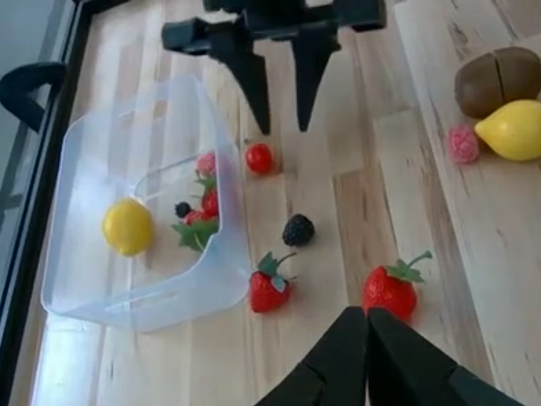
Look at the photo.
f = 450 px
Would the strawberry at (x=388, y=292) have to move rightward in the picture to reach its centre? No.
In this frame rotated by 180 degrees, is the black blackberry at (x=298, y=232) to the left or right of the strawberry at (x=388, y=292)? Right.
